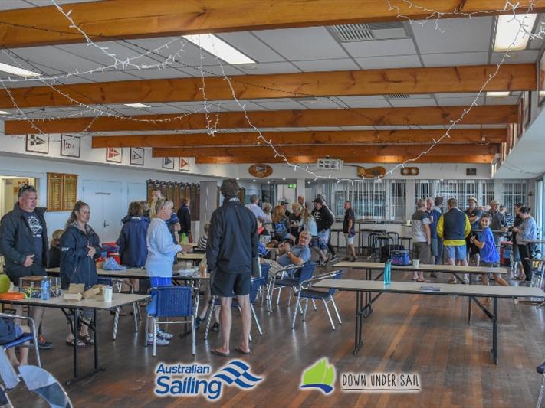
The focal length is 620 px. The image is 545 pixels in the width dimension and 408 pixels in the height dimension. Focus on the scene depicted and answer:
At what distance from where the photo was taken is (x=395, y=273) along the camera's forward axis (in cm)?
1255

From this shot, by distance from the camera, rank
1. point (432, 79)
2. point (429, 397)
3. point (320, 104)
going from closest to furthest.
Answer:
point (429, 397)
point (432, 79)
point (320, 104)

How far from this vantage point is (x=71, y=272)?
5843mm

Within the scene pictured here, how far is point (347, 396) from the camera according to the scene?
182 inches

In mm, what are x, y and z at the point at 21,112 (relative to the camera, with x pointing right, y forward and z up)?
(-4018, 9908, 1458)

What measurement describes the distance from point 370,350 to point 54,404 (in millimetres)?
4319

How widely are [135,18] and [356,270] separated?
9303 millimetres

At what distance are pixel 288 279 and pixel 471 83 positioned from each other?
3180mm

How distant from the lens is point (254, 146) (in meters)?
15.0

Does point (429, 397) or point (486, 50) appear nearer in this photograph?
point (429, 397)

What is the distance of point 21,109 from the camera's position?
9444 mm

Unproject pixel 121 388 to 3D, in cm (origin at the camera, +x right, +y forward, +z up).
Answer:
(-115, 473, -141)

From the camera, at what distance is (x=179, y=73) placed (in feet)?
23.9

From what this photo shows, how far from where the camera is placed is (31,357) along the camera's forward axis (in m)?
5.64

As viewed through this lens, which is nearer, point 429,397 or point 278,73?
point 429,397

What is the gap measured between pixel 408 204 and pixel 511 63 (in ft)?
41.3

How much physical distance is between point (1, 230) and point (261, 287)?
3.32 meters

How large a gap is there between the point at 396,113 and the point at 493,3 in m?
5.53

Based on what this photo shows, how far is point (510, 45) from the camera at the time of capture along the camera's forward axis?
18.8 ft

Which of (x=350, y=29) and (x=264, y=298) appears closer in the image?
(x=350, y=29)

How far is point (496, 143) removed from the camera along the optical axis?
1375 centimetres

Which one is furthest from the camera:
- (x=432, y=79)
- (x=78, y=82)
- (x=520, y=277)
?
(x=520, y=277)

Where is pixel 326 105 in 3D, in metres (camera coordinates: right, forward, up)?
(0.82, 9.44, 1.51)
